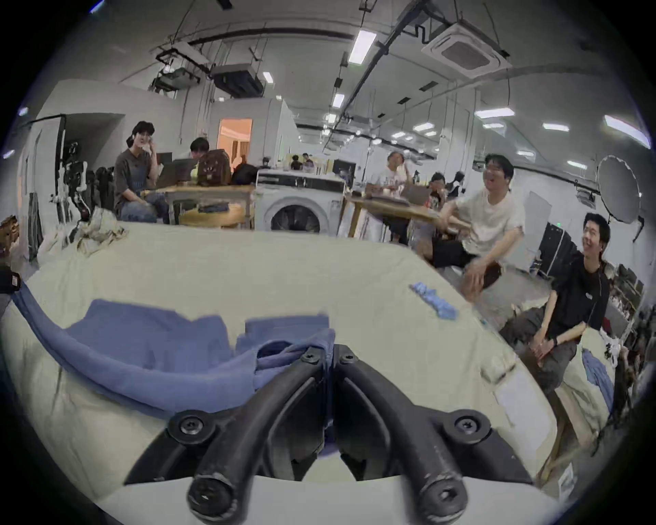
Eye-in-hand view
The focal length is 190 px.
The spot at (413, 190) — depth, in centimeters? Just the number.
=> 155
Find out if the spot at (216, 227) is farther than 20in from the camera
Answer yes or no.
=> Yes
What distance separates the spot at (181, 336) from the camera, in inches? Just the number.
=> 11
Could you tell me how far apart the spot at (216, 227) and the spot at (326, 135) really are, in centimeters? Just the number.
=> 682
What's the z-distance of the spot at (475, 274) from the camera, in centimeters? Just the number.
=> 82
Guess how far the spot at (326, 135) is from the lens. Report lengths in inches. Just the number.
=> 250
